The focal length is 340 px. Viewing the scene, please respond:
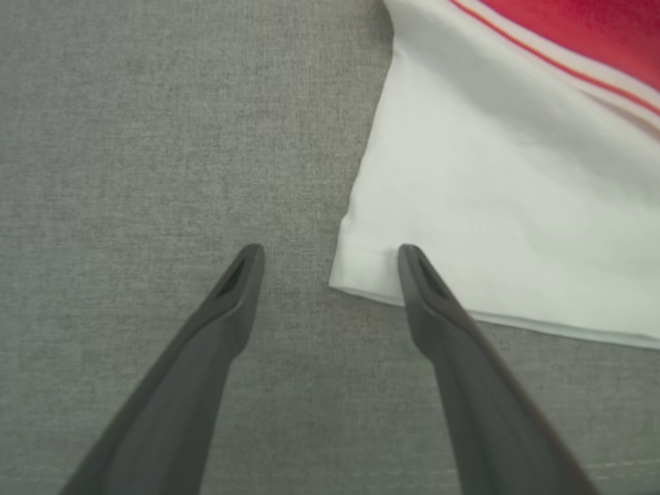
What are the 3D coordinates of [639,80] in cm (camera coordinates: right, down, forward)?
(10.6, -5.7, 11.1)

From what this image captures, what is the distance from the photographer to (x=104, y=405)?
4.33 inches

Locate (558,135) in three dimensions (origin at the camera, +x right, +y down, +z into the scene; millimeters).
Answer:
(79, -39, 115)

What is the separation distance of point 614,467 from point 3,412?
0.215 metres

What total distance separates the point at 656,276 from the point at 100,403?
193 millimetres

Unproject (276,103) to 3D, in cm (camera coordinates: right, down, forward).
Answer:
(-2.0, -5.3, 12.1)

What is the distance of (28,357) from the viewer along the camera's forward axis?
0.356 feet

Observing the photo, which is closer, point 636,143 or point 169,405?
point 169,405

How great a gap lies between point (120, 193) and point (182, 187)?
2.2 cm

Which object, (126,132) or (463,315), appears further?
(126,132)

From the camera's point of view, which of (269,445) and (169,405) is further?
(269,445)

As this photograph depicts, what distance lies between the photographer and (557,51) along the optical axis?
0.116m

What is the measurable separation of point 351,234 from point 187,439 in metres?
0.073

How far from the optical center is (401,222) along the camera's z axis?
0.114 m

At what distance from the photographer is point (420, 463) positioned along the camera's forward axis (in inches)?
4.60

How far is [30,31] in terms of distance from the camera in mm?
129

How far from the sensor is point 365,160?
4.58 inches

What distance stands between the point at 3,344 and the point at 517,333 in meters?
0.175

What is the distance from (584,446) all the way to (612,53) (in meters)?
0.137

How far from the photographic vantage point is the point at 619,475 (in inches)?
4.60

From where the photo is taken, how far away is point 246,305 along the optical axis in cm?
8.4
